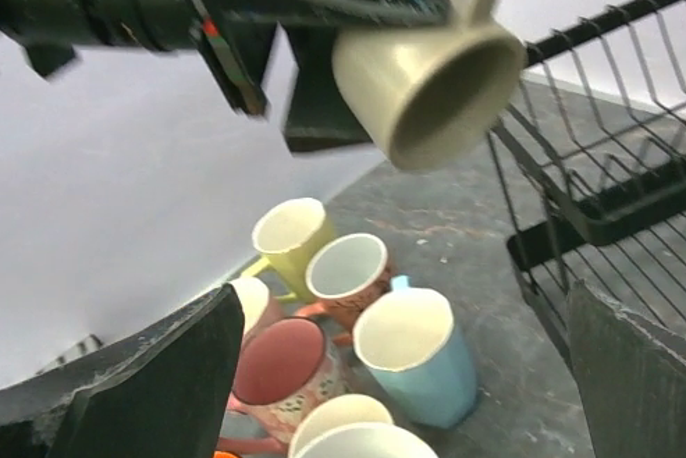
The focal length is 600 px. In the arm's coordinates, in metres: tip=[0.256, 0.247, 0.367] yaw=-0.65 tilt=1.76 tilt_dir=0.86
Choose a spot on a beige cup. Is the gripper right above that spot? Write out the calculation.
Beige cup: at (426, 78)
Spot straight below the gripper: below the image
Gap right in the image ≈ 0.014 m
Gap up in the image ≈ 0.084 m
Image right, in the arm's axes = (cos(yaw), sin(yaw)) = (cos(-0.65), sin(-0.65)) = (0.796, -0.605)
Image up, in the arm's axes = (-sin(yaw), cos(yaw)) = (0.605, 0.796)
Move = gap right · image right + gap up · image up = 0.014 · (0.796, -0.605) + 0.084 · (0.605, 0.796) = (0.062, 0.058) m
New position = tip + move = (0.256, 0.247) + (0.062, 0.058) = (0.318, 0.305) m
Distance to move = √(0.062² + 0.058²) = 0.085 m
Lined up (within 0.02 m)? 0.085 ≥ 0.02, so no
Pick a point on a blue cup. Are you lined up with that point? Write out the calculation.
Blue cup: at (409, 343)
Spot straight below the gripper: below the image
Gap right in the image ≈ -0.080 m
Gap up in the image ≈ 0.203 m
Image right, in the arm's axes = (cos(yaw), sin(yaw)) = (cos(-0.65), sin(-0.65)) = (0.796, -0.605)
Image up, in the arm's axes = (-sin(yaw), cos(yaw)) = (0.605, 0.796)
Move = gap right · image right + gap up · image up = -0.080 · (0.796, -0.605) + 0.203 · (0.605, 0.796) = (0.059, 0.210) m
New position = tip + move = (0.256, 0.247) + (0.059, 0.210) = (0.315, 0.457) m
Distance to move = √(0.059² + 0.210²) = 0.218 m
Lined up (within 0.02 m)? 0.218 ≥ 0.02, so no
